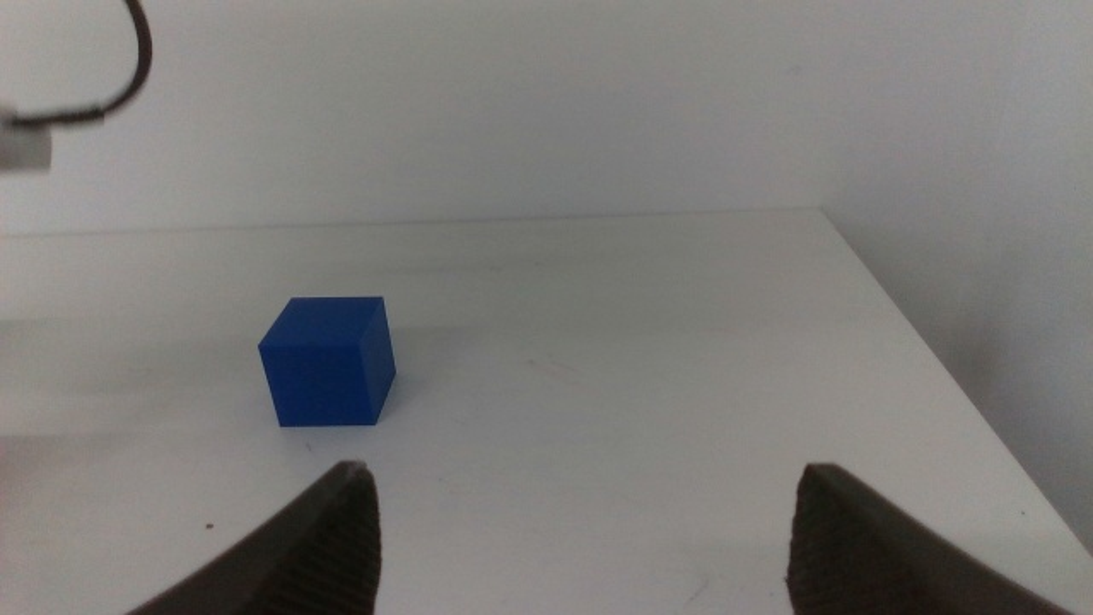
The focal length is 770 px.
Let me know whether the blue cube at 328,363 exceeds 3 cm in width. Return a boolean.
true
